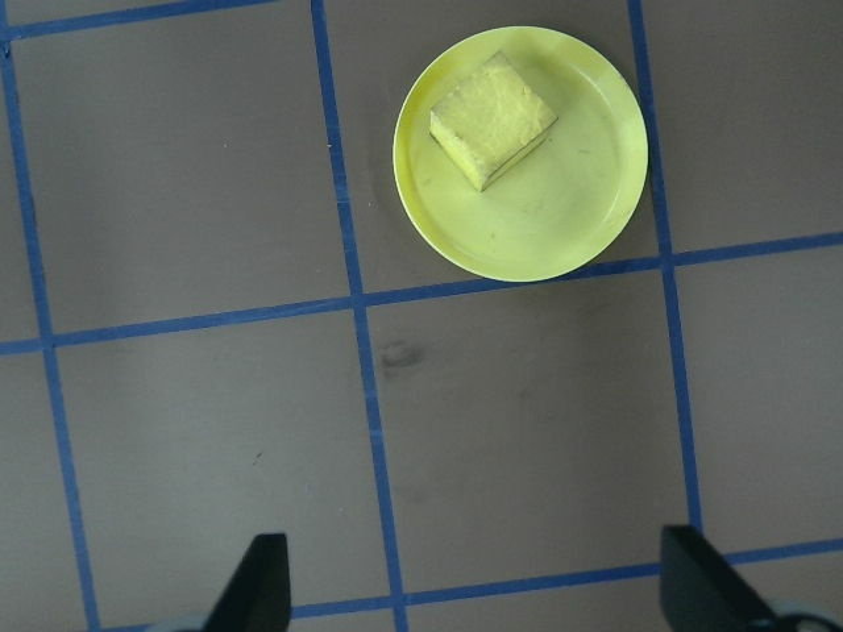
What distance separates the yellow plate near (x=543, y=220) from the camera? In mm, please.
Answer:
~458 millimetres
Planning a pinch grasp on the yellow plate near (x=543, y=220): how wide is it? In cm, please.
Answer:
~18.5 centimetres
